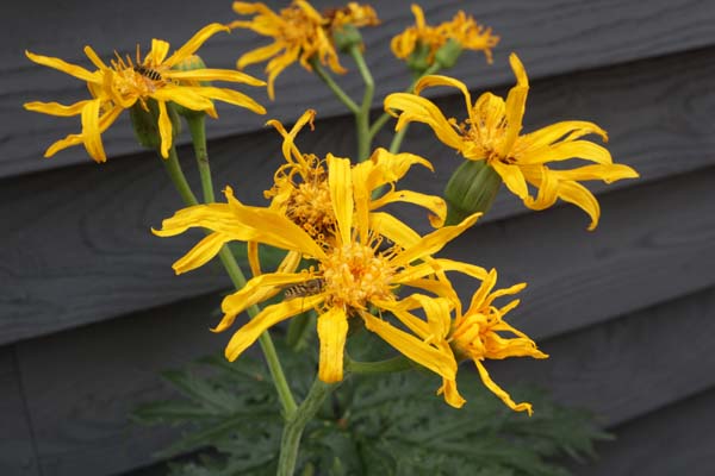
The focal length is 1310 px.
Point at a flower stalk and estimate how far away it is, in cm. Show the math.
Pixel: (224, 251)
Endpoints: (186, 118), (291, 413)
Apparent size = sqrt((291 - 186)^2 + (413 - 118)^2) = 313 px
Physical size ≈ 8.6 cm
Depth = focal length * physical size / apparent size = 1310 * 8.6 / 313 = 36.0 cm
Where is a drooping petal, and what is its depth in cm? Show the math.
Pixel: (256, 295)
Endpoints: (212, 330), (299, 273)
Apparent size = sqrt((299 - 212)^2 + (330 - 273)^2) = 104 px
Physical size ≈ 2.4 cm
Depth = focal length * physical size / apparent size = 1310 * 2.4 / 104 = 30.2 cm
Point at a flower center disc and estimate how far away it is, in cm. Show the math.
Pixel: (356, 276)
Endpoints: (321, 265), (391, 288)
Apparent size = sqrt((391 - 321)^2 + (288 - 265)^2) = 74 px
Physical size ≈ 1.8 cm
Depth = focal length * physical size / apparent size = 1310 * 1.8 / 74 = 31.9 cm
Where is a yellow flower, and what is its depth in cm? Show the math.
Pixel: (334, 269)
Endpoints: (155, 231), (482, 276)
Apparent size = sqrt((482 - 155)^2 + (276 - 231)^2) = 330 px
Physical size ≈ 7.9 cm
Depth = focal length * physical size / apparent size = 1310 * 7.9 / 330 = 31.4 cm
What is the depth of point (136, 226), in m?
0.473
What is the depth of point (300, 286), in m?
0.316
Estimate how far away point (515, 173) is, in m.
0.343
